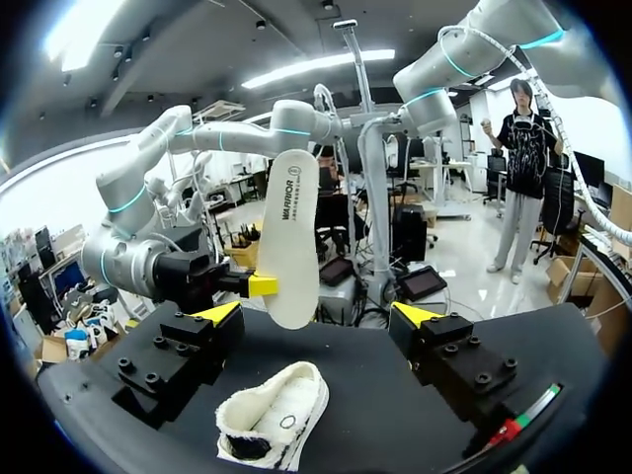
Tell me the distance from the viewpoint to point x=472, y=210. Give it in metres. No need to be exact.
about 2.88 metres
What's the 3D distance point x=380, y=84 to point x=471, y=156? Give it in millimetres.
about 2683 millimetres
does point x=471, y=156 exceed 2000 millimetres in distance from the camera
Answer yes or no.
yes
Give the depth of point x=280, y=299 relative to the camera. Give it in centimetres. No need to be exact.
about 27 centimetres
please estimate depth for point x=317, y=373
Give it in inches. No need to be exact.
about 9 inches
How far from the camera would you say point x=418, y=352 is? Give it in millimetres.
about 67 millimetres
